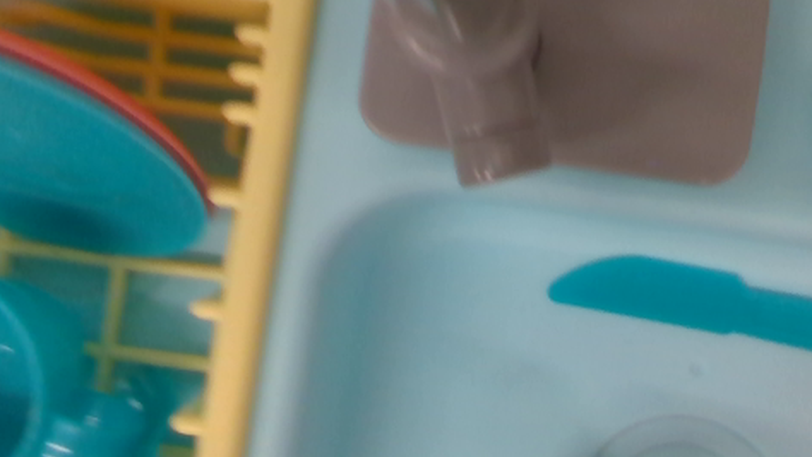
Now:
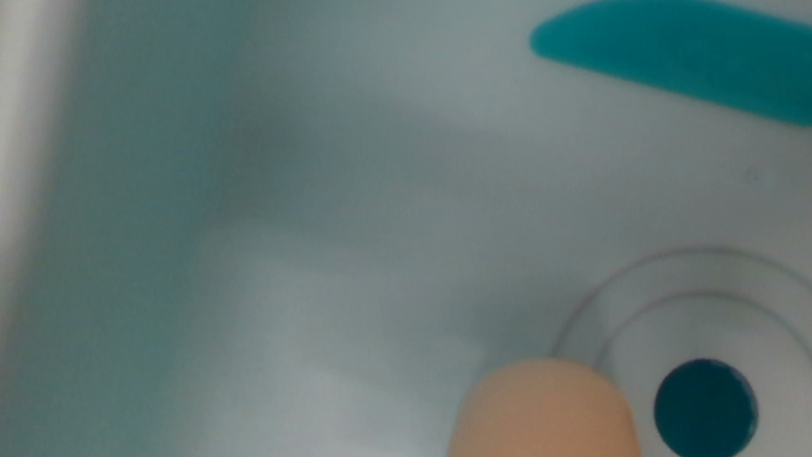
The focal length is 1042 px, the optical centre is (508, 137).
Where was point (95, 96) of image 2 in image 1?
[315, 394]
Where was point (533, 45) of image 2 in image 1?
[549, 295]
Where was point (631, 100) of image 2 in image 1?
[614, 325]
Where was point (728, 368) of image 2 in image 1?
out of view
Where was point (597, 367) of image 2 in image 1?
out of view
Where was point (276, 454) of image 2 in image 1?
out of view
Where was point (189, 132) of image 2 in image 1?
[348, 383]
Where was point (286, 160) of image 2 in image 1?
[400, 380]
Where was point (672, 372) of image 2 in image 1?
out of view
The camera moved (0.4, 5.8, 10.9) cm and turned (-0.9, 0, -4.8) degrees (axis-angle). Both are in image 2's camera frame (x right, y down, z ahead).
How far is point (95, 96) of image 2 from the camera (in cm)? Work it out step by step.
Same point in image 1: (315, 394)
Lens distortion: small
With the camera's turn undone = (315, 394) rotated by (0.9, 0, 4.8) degrees = (296, 360)
Parallax in y = 360 − 96 = 264 px
Pixels from centre = 360 − 137 = 223 px
Depth = (focal length × move down − pixels from centre × move ahead) ÷ parallax = (1042 × 5.8 − 223 × 10.9) ÷ 264 = (6043.6 − 2430.7) ÷ 264 = 3612.9 ÷ 264 = 13.7 cm
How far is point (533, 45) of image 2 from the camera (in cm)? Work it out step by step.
Same point in image 1: (549, 295)
Lens distortion: small
With the camera's turn undone = (549, 295) rotated by (0.9, 0, 4.8) degrees = (536, 281)
Parallax in y = 281 − 45 = 236 px
Pixels from centre = 281 − 137 = 144 px
Depth = (focal length × move down − pixels from centre × move ahead) ÷ parallax = (1042 × 5.8 − 144 × 10.9) ÷ 236 = (6043.6 − 1569.6) ÷ 236 = 4474 ÷ 236 = 19.0 cm
